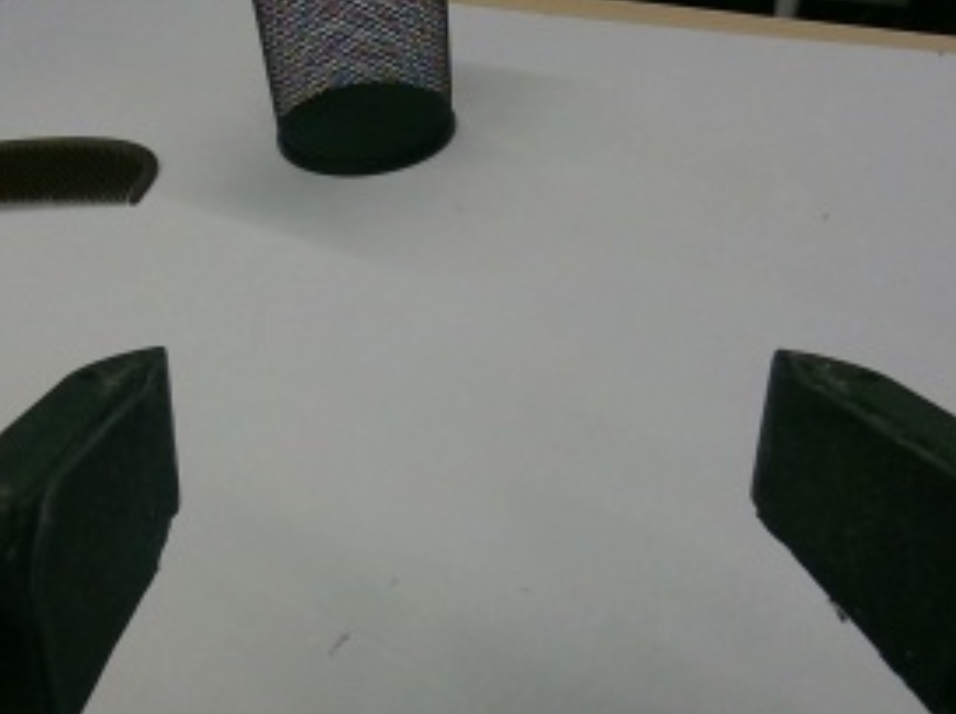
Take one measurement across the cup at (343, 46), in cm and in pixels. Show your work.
True size: about 7.4 cm
Endpoints: (264, 51), (445, 40)
Apparent size = sqrt((445 - 264)^2 + (51 - 40)^2) = 181 px
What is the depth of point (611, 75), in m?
0.380
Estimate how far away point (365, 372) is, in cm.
23.7
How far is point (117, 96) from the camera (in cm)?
41.4
